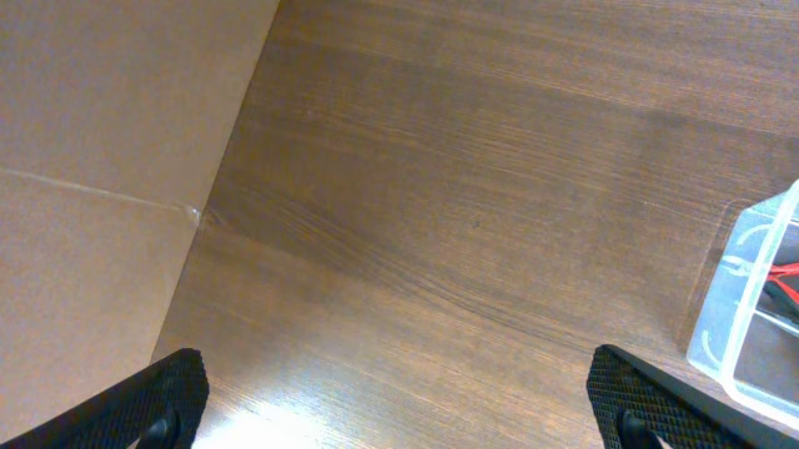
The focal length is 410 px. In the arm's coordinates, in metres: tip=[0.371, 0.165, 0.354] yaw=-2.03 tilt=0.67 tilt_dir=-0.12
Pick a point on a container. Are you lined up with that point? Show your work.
Container: pixel (744, 322)
Spot straight below the gripper: (483, 310)
Offset right in the picture: about 0.199 m
Offset up in the picture: about -0.002 m
Picture right, in the arm's axes = (cos(yaw), sin(yaw)) = (cos(-2.03), sin(-2.03)) = (-0.443, -0.896)
Picture up, in the arm's axes = (-sin(yaw), cos(yaw)) = (0.896, -0.443)
Move = offset right * picture right + offset up * picture up = 0.199 * (-0.443, -0.896) + (-0.002) * (0.896, -0.443) = (-0.090, -0.177) m
New position = tip + move = (0.371, 0.165) + (-0.090, -0.177) = (0.281, -0.012) m
Length of the move = sqrt((-0.090)^2 + (-0.177)^2) = 0.199 m
Lined up (within 0.02 m)? 0.199 >= 0.02, so no
